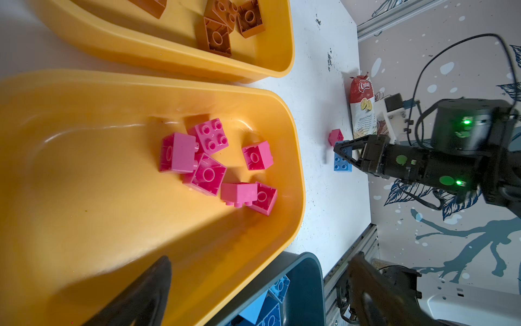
Say whether the pink brick at column 237, row 194 is left of the gripper. Yes.
Ignoring left-right and up-down, how far ahead of the fingers along the gripper's axis is the pink lego at column 257, row 154? [mm] 153 millimeters.
How far ahead of the fingertips is the pink brick at column 237, row 194, measured along the gripper's pointing direction? [mm] 100 millimeters.
